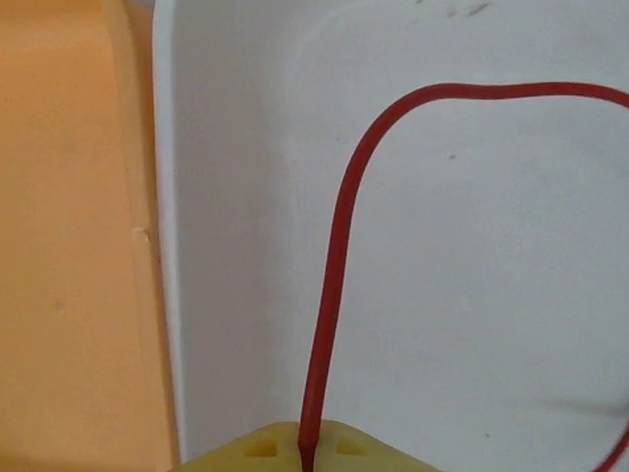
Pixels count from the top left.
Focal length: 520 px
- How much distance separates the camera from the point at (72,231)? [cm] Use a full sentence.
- The picture puts the point at (72,231) at a depth of 20.3 centimeters.
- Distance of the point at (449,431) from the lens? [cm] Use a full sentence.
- The estimated depth of the point at (449,431) from the camera is 18.2 centimeters.
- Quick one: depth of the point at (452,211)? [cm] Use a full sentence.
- The scene depth at the point at (452,211) is 17.7 centimeters.
